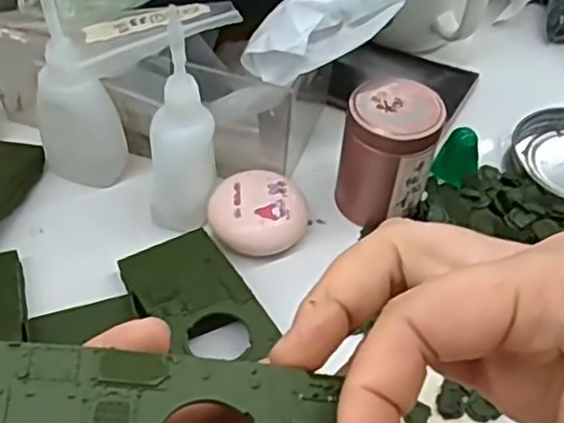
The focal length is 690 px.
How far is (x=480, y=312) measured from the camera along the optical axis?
15.9 cm

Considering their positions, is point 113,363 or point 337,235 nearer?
point 113,363

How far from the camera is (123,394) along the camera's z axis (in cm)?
15.8

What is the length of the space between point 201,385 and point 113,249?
0.188m

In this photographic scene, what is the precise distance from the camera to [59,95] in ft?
1.088

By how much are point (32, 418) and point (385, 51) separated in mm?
362

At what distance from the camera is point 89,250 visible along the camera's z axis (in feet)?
1.113

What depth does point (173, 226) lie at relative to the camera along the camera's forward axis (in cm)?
34.8

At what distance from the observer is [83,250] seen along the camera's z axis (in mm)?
339

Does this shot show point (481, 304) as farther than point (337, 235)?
No

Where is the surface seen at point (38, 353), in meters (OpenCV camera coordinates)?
(-0.056, 0.033, 0.159)

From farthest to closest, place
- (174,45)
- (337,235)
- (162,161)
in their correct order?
(337,235), (162,161), (174,45)

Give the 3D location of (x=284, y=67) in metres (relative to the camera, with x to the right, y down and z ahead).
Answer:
(0.001, -0.068, 0.328)

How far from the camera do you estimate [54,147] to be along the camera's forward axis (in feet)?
1.187

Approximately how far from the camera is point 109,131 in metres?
0.355

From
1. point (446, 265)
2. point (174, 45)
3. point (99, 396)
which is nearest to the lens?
point (99, 396)

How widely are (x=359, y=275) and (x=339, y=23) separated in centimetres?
18.8

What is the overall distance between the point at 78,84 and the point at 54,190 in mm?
67

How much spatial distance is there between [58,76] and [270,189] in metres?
0.115

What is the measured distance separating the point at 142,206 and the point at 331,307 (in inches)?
7.83

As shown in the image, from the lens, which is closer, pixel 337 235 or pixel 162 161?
pixel 162 161

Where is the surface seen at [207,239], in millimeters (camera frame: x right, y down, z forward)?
(-36, 14, 334)

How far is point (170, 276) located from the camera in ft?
1.025
